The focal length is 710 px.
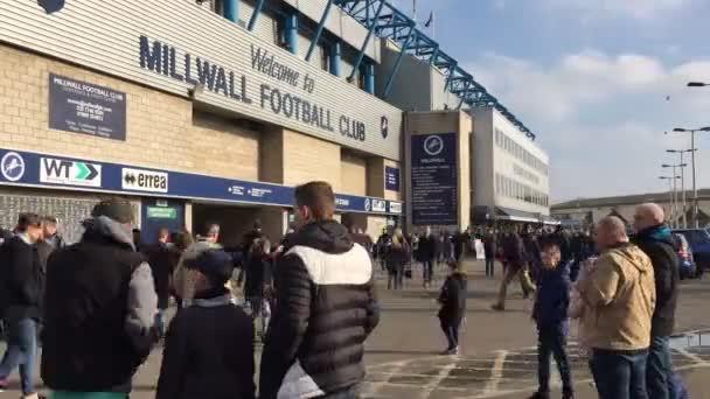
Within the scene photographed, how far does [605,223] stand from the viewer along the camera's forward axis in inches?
185

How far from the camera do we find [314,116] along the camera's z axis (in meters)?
35.0

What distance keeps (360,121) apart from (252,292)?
30574 mm

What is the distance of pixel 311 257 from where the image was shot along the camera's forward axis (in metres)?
3.31

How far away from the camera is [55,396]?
3416 millimetres

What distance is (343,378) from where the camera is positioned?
3395 mm

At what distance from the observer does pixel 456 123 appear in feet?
155

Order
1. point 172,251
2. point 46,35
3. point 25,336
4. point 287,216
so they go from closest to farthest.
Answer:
point 25,336 < point 172,251 < point 46,35 < point 287,216

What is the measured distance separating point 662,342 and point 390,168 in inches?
1616

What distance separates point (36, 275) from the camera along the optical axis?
6.84m

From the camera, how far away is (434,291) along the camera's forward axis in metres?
20.0

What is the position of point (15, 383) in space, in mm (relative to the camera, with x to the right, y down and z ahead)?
(-3590, 1946, 7484)

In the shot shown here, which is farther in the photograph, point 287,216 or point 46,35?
point 287,216

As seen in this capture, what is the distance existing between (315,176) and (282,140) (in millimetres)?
3718

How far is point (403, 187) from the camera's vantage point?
47969mm

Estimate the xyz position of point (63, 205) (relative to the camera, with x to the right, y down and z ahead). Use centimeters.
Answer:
(-753, 17, 1828)

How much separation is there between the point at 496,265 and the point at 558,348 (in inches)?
1111

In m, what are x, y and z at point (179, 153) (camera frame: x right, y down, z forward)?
(-5.89, -1.55, 23.70)

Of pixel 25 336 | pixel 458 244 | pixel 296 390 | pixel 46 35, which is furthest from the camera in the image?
pixel 458 244

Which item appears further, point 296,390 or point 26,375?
point 26,375

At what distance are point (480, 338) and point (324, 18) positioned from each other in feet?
96.1

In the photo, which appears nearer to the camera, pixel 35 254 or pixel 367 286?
pixel 367 286

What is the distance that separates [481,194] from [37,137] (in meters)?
41.6
